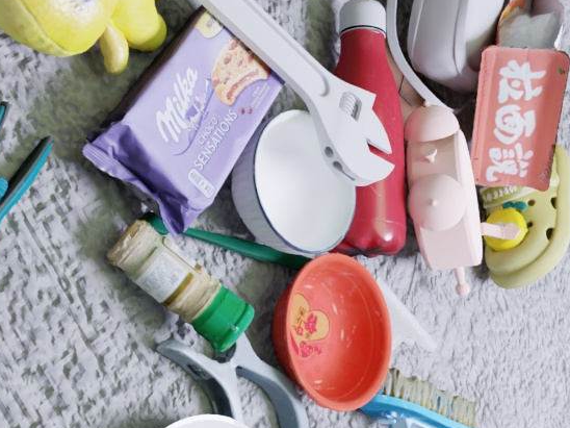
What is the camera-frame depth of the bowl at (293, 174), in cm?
78.7
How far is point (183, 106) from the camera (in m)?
0.707
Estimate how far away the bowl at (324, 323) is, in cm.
80.4
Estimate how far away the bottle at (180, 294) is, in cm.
69.1
